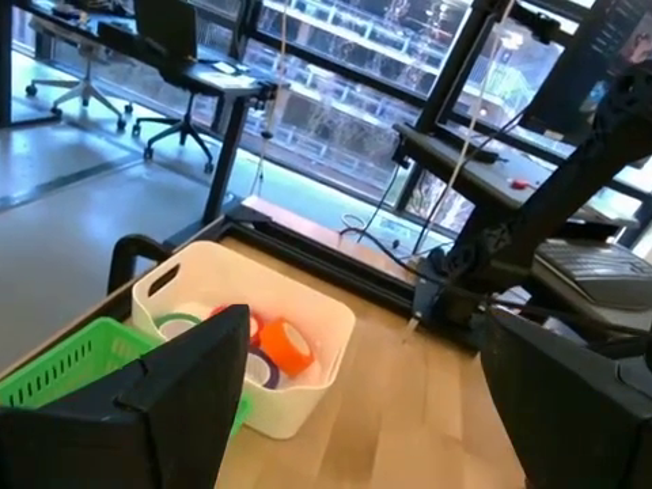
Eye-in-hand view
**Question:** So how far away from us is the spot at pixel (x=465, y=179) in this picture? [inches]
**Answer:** 39.9 in.

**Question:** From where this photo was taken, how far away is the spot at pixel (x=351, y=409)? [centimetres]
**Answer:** 46.5 cm.

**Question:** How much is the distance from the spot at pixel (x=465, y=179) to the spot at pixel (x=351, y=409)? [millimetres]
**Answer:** 700 mm.

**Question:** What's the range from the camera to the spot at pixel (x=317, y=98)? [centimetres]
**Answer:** 323.4 cm.

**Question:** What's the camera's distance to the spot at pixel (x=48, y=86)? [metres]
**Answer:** 2.965 m.

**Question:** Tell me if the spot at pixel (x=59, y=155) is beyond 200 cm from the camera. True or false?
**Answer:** True.

